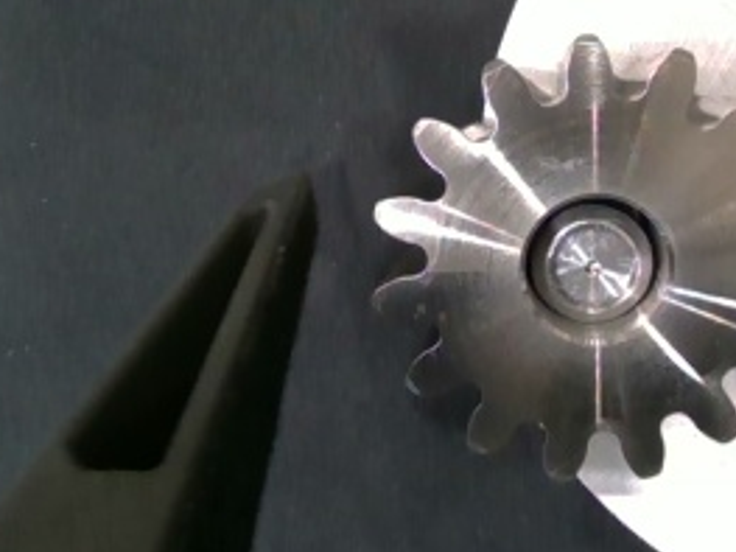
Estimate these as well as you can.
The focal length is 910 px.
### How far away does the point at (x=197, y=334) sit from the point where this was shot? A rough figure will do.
Estimated at 100 mm.

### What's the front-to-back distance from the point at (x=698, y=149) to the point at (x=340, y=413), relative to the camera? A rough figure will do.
50 mm farther.

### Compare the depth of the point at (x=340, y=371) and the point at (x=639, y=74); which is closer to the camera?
The point at (x=639, y=74) is closer to the camera.

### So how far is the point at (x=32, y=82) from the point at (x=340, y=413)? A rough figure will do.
Estimated: 70 mm.

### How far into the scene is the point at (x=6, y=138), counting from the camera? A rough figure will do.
Approximately 149 mm.

